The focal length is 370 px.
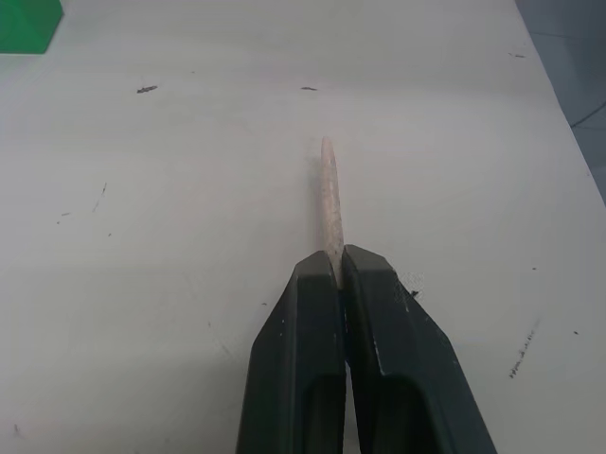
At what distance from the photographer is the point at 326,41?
158 millimetres

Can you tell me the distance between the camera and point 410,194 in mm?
121

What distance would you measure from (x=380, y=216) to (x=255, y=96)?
6.7 cm

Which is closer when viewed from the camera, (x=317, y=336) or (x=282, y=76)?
(x=317, y=336)

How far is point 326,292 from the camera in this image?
0.236ft

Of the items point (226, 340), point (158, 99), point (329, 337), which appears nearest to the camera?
point (329, 337)

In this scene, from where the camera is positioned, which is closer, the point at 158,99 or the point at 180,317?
the point at 180,317

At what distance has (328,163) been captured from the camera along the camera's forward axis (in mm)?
122

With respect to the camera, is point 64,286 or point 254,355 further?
point 64,286

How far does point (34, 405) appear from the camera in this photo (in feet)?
0.290

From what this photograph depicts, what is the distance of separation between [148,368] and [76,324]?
24 mm

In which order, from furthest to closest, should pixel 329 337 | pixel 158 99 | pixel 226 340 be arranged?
pixel 158 99 → pixel 226 340 → pixel 329 337

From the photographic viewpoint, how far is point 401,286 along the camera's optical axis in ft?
0.238

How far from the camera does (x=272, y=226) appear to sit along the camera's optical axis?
114mm

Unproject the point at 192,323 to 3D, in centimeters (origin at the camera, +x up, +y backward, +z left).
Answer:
(-2.6, -9.9, 3.0)

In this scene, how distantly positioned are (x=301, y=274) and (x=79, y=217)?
0.257ft

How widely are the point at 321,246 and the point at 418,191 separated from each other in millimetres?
39

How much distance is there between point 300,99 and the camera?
0.141 meters

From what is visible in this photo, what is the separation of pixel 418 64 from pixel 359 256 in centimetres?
10.7

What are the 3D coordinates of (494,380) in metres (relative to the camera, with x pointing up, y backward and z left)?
(-0.040, -0.096, -0.050)

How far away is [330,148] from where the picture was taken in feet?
0.415

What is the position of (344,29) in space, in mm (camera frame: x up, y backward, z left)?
(87, -162, -18)

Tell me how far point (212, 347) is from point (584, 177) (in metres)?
0.138
